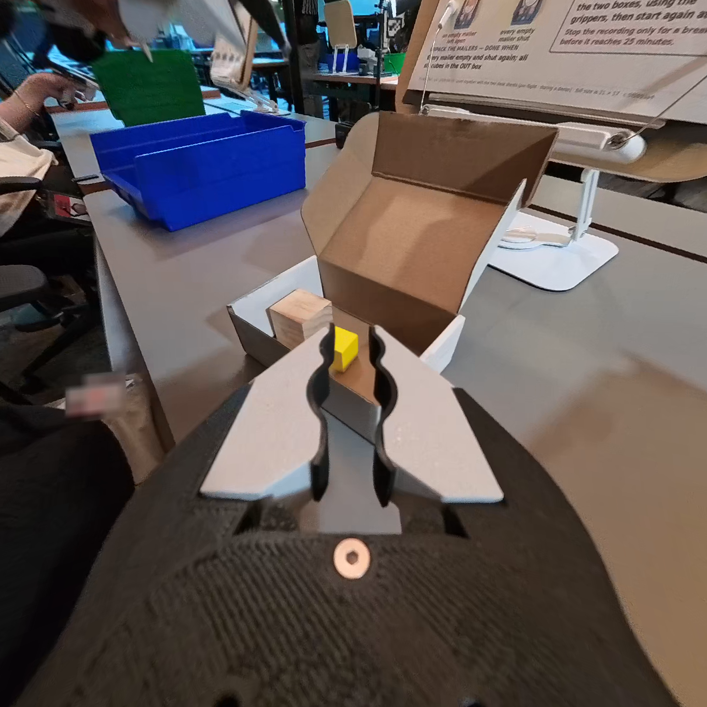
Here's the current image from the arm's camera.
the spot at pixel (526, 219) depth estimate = 45 cm
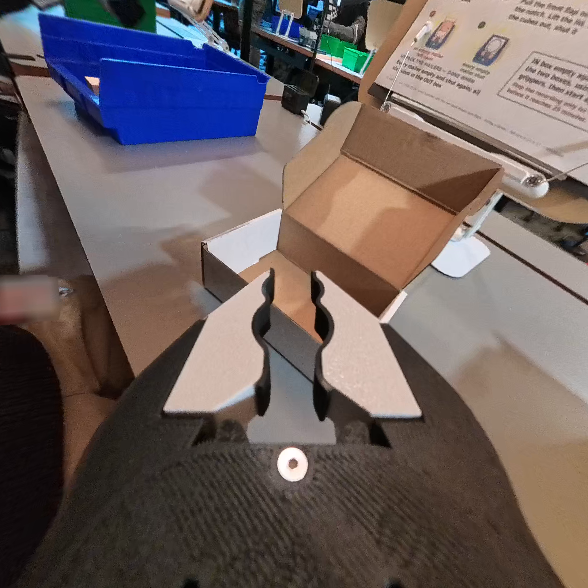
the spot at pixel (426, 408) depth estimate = 6 cm
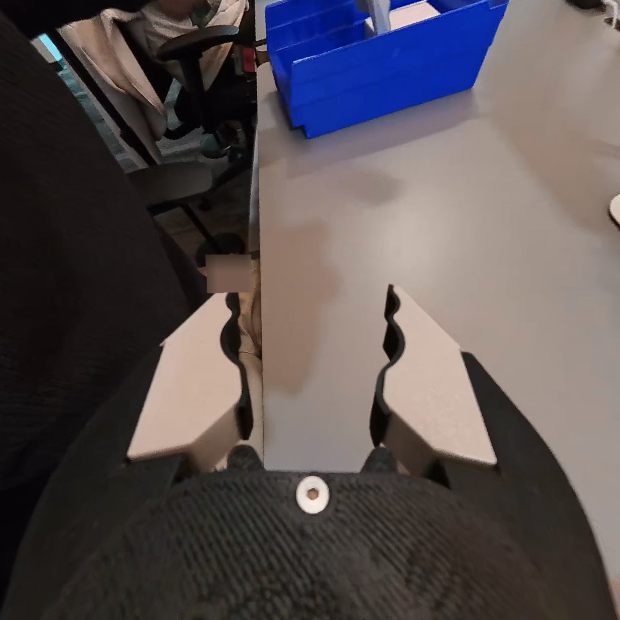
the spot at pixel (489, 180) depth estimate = 33 cm
